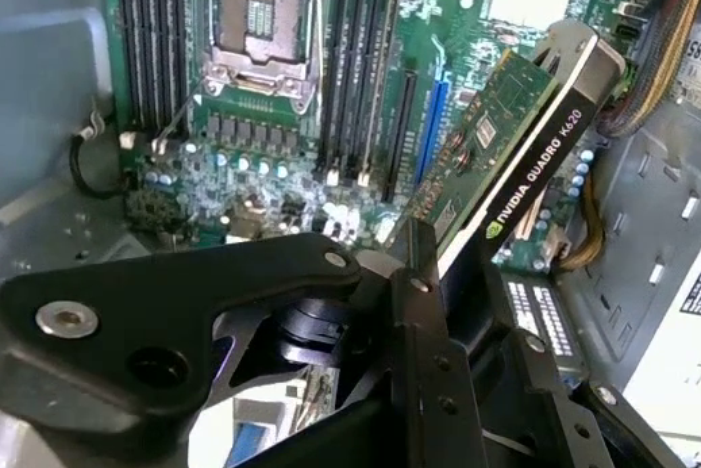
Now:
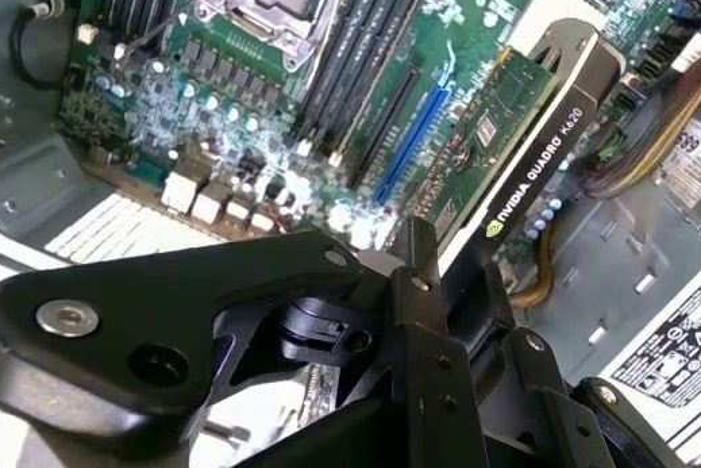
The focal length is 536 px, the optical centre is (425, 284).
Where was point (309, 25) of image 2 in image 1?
[304, 65]
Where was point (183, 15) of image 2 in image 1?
[197, 96]
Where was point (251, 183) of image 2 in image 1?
[298, 224]
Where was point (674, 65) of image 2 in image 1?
out of view
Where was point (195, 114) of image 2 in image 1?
[233, 178]
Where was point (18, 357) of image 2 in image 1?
on the gripper
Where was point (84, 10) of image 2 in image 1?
[120, 121]
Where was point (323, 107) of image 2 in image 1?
[339, 135]
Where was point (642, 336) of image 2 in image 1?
[699, 261]
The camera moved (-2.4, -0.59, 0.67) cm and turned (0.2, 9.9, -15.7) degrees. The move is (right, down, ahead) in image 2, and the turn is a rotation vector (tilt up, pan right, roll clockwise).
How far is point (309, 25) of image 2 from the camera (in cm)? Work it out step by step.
Same point in image 1: (304, 65)
Lens distortion: small
Corrected for the turn = (304, 65) rotated by (-0.2, -9.9, 15.7) degrees = (271, 19)
Disparity in x = 271 - 309 = -38 px
Pixels from centre = 271 - 425 = -154 px
Depth = (focal length × move right - pixels from centre × move ahead) / disparity = (536 × (-2.4) - (-154) × 0.67) / (-38) = (-1286.4 - (-103.18)) / (-38) = -1183.22 / (-38) = 31.1 cm
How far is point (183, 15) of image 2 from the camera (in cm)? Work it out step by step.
Same point in image 1: (197, 96)
Lens distortion: small
Corrected for the turn = (197, 96) rotated by (-0.2, -9.9, 15.7) degrees = (147, 10)
Disparity in x = 147 - 183 = -36 px
Pixels from centre = 147 - 425 = -278 px
Depth = (focal length × move right - pixels from centre × move ahead) / disparity = (536 × (-2.4) - (-278) × 0.67) / (-36) = (-1286.4 - (-186.26)) / (-36) = -1100.14 / (-36) = 30.6 cm
